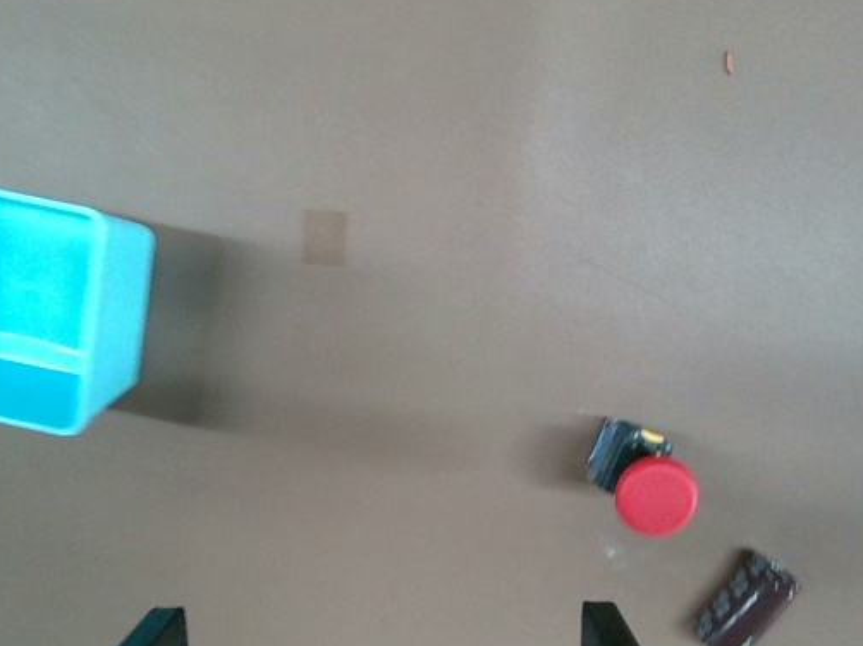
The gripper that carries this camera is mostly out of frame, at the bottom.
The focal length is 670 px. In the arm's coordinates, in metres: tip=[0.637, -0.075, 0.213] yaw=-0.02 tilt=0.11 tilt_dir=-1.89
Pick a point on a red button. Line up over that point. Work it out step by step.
Red button: pixel (655, 490)
Spot straight below the gripper: (424, 401)
Offset right in the image ≈ 0.110 m
Offset up in the image ≈ -0.025 m
Image right, in the arm's axes = (cos(yaw), sin(yaw)) = (cos(-0.02), sin(-0.02)) = (1.000, -0.020)
Image up, in the arm's axes = (-sin(yaw), cos(yaw)) = (0.020, 1.000)
Move = offset right × image right + offset up × image up = 0.110 × (1.000, -0.020) + (-0.025) × (0.020, 1.000) = (0.110, -0.027) m
Goal = tip + move = (0.637, -0.075) + (0.110, -0.027) = (0.747, -0.102) m
Distance to move = √(0.110² + (-0.027)²) = 0.113 m
Lined up before the move (within 0.02 m)? 0.113 ≥ 0.02, so no
